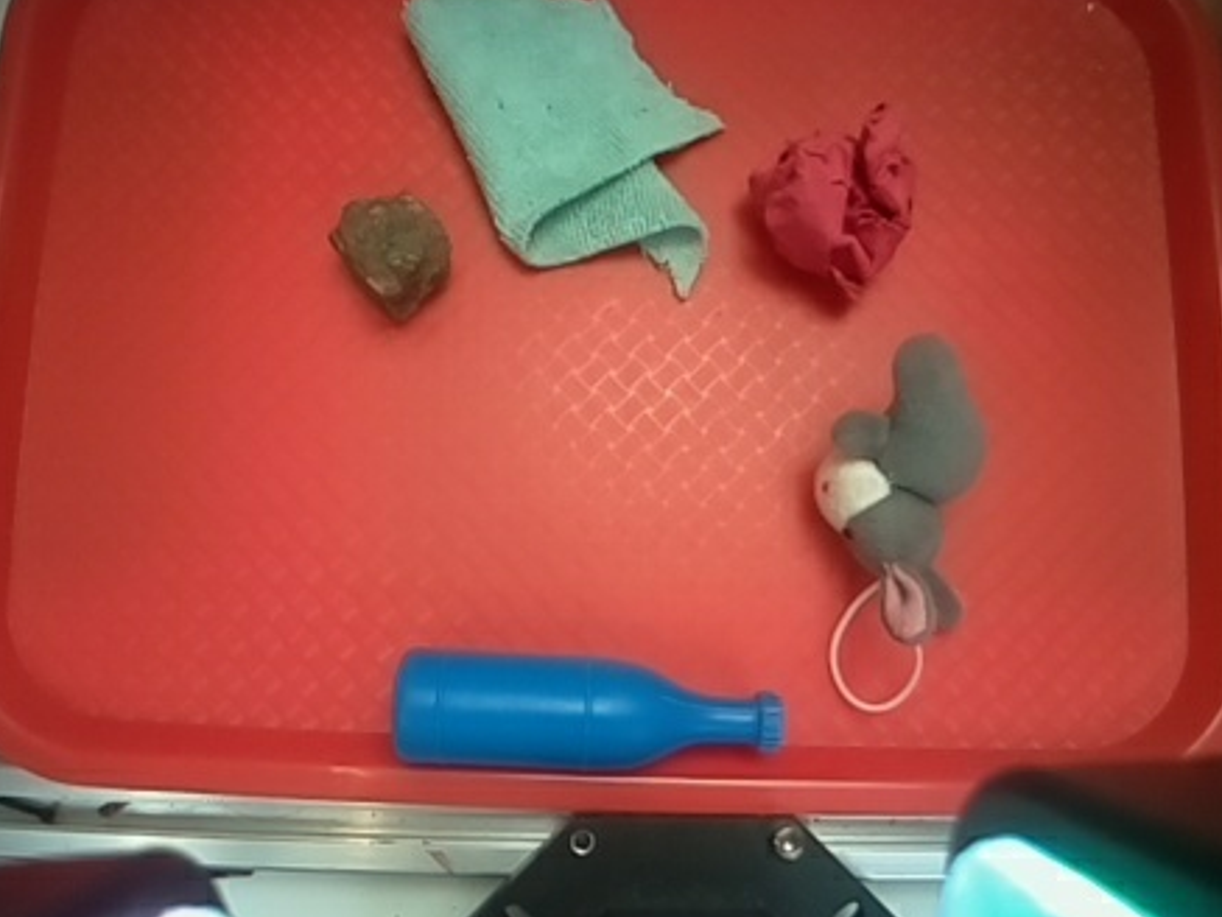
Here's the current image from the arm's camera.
To land on the rough brown-grey rock, should the red plastic tray near column 320, row 580 move up or down on screen?
up
Which horizontal direction does the folded teal cloth near column 557, row 124 take toward the red plastic tray near column 320, row 580 in this image, right or left?
left
Should the red plastic tray near column 320, row 580 go down or up in the frame in order to reach the folded teal cloth near column 557, row 124?
up
Compared with 2 centimetres, is the rough brown-grey rock wider? Return a boolean.
true
